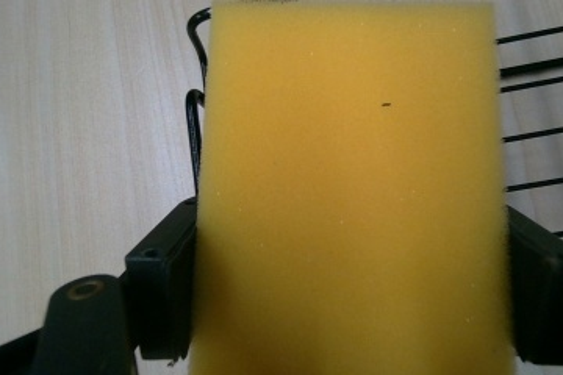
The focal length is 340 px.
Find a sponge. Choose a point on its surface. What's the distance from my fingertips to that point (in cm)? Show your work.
Where the fingertips would meet: pixel (332, 207), depth ~ 11.2 cm
Sponge: pixel (351, 196), depth ~ 6.5 cm
Forward = object depth - fingertip depth = 6.5 - 11.2 = -4.7 cm
Right of the fingertips ~ 0.0 cm
Down from the fingertips ~ -0.5 cm
Straight-line distance = sqrt(forward**2 + right**2 + down**2) = sqrt((-4.7)**2 + 0.0**2 + (-0.5)**2) = 4.7 cm
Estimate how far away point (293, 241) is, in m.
0.07
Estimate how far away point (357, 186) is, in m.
0.07
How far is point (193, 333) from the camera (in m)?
0.07
